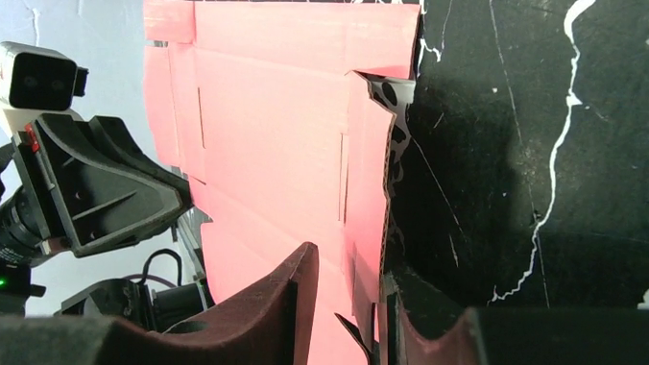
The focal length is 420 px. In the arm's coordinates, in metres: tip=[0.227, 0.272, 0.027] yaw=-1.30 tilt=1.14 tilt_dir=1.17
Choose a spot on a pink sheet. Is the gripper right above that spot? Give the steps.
Pink sheet: at (274, 137)
Spot straight below the gripper: (350, 250)
Error right in the picture ≈ -0.053 m
Error up in the picture ≈ 0.036 m
Picture right, in the arm's axes = (cos(yaw), sin(yaw)) = (cos(-1.30), sin(-1.30)) = (0.267, -0.964)
Picture up, in the arm's axes = (-sin(yaw), cos(yaw)) = (0.964, 0.267)
Move = error right × picture right + error up × picture up = -0.053 × (0.267, -0.964) + 0.036 × (0.964, 0.267) = (0.021, 0.061) m
Goal = tip + move = (0.227, 0.272) + (0.021, 0.061) = (0.248, 0.333) m
Distance to move = √(0.021² + 0.061²) = 0.065 m
Lined up (within 0.02 m)? 0.065 ≥ 0.02, so no
